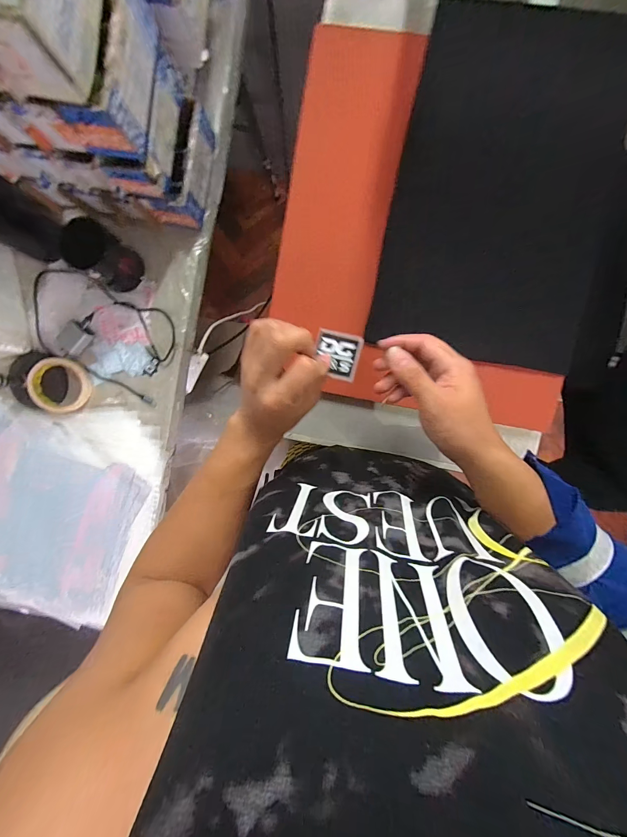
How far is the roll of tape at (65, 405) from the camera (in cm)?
59.0
